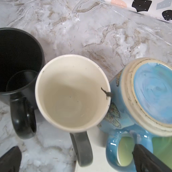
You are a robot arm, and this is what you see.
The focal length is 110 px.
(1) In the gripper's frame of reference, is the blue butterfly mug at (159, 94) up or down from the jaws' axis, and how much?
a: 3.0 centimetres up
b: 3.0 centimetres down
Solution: a
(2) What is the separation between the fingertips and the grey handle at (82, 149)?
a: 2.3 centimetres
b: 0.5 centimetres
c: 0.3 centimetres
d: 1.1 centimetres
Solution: a
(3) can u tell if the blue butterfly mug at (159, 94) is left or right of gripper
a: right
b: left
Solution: a
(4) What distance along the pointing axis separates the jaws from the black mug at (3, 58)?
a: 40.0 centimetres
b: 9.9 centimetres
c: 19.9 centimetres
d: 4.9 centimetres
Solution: b
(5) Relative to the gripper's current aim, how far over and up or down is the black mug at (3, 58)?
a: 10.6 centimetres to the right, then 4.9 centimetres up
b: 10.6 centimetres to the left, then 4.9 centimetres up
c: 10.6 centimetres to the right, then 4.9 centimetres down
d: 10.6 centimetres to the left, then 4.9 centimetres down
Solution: b
